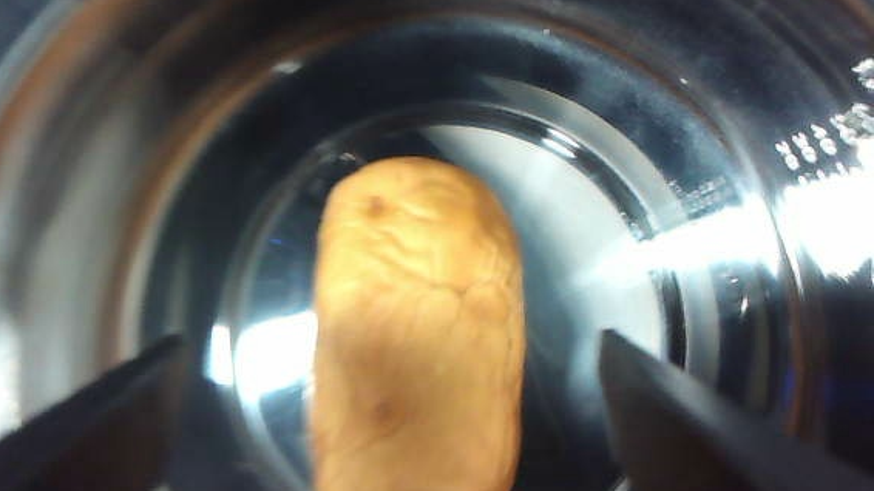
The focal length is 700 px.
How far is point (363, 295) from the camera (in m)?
0.15
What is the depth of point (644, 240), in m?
0.20
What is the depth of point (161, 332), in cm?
18.6
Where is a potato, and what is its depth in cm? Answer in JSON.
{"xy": [419, 294], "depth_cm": 14.7}
